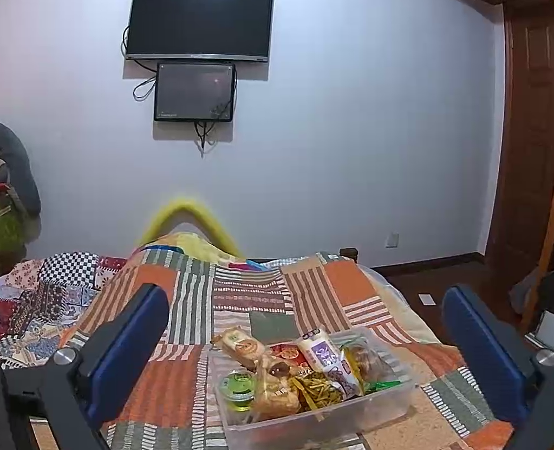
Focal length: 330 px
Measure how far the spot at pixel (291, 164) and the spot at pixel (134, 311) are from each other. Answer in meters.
Approximately 1.73 meters.
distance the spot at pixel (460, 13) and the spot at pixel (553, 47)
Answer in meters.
Approximately 0.71 meters.
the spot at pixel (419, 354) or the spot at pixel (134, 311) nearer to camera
The spot at pixel (134, 311).
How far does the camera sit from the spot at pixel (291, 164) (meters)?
Approximately 1.79 meters.
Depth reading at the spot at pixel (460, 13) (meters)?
Approximately 1.69 meters.
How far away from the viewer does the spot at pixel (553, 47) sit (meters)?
Approximately 1.33 meters.
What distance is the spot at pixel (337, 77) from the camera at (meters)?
Approximately 1.69 meters.
